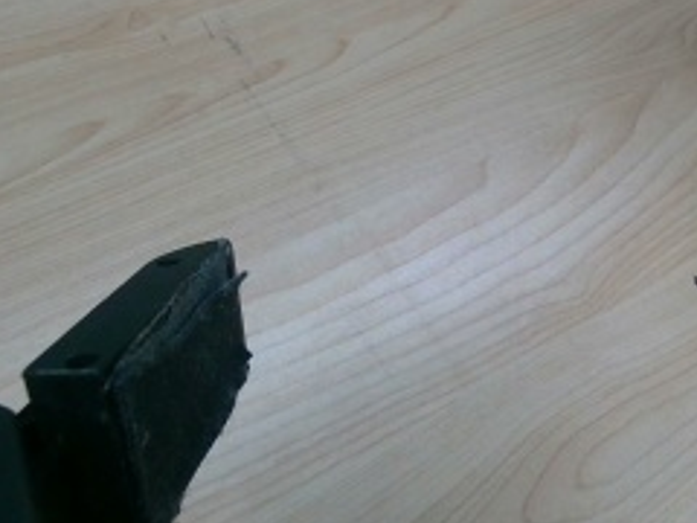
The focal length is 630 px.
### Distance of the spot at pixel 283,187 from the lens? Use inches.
10.3 inches

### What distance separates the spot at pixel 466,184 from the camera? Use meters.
0.260 meters

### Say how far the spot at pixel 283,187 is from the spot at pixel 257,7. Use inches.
4.6 inches

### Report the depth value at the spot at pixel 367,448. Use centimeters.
19.9 centimeters

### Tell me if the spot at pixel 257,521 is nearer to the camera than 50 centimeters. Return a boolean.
true

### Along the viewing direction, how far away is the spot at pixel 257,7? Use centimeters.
32.7 centimeters

